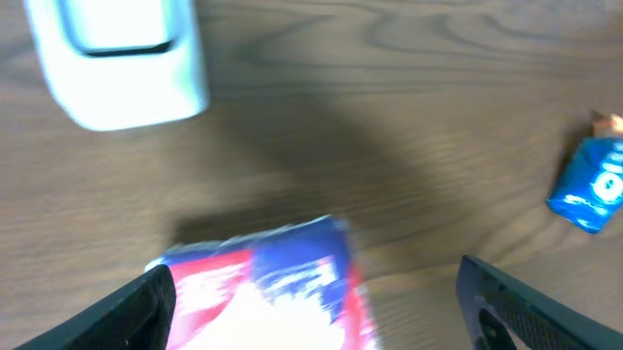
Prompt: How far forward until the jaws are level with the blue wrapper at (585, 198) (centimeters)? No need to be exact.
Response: 21 cm.

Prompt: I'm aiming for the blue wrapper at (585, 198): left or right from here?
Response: Right.

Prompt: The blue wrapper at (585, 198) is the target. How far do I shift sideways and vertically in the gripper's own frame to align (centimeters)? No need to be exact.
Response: 28 cm to the right, 8 cm down.

